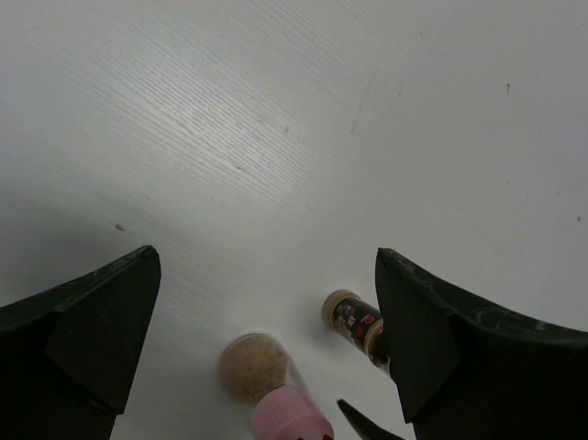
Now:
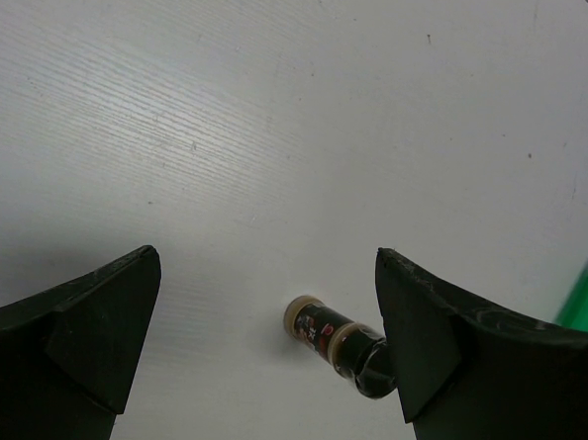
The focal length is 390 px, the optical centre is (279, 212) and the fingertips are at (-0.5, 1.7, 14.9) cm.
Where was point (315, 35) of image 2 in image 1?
[410, 59]
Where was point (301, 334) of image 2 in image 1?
[339, 321]
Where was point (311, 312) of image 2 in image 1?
[352, 303]
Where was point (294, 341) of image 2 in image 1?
[329, 329]
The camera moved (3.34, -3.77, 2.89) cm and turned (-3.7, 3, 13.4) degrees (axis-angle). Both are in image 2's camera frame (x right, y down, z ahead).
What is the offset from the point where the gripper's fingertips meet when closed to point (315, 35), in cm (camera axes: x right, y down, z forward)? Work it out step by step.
Same point in image 1: (410, 59)
Lens distortion: small
With the camera's turn undone = (410, 59) rotated by (3.7, -3, -13.4) degrees = (349, 7)
Disparity in x = 349 − 315 = 34 px
Pixels from centre = 349 − 279 = 70 px
Depth = (focal length × move right − pixels from centre × move ahead) ÷ disparity = (390 × 3.34 − 70 × 2.89) ÷ 34 = (1302.6 − 202.3) ÷ 34 = 1100.3 ÷ 34 = 32.4 cm
Right of the camera ≈ 3.0 cm
Down from the camera ≈ -14.9 cm
From the fingertips = (right, down, depth) − fingertips = (3.0, -14.9, 32.4) − (-0.5, 1.7, 14.9) = (3.5, -16.6, 17.5) cm
Between the fingers? no
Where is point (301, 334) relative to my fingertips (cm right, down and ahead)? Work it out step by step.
Same point in image 1: (339, 321)
Lens distortion: small
With the camera's turn undone = (339, 321) rotated by (3.7, -3, -13.4) degrees = (338, 280)
Disparity in y = 280 − 334 = -54 px
Pixels from centre = 280 − 212 = 68 px
Depth = (focal length × move down − pixels from centre × move ahead) ÷ disparity = (390 × (-3.77) − 68 × 2.89) ÷ (-54) = (-1470.3 − 196.52) ÷ (-54) = -1666.82 ÷ (-54) = 30.9 cm
Right of the camera = (x − centre x) × depth ÷ focal length = (301 − 279) × 30.9 ÷ 390 = 1.7 cm
Down from the camera = (y − centre y) × depth ÷ focal length = (334 − 212) × 30.9 ÷ 390 = 9.7 cm
From the fingertips = (right, down, depth) − fingertips = (1.7, 9.7, 30.9) − (-0.5, 1.7, 14.9) = (2.2, 8.0, 16.0) cm
Between the fingers? no
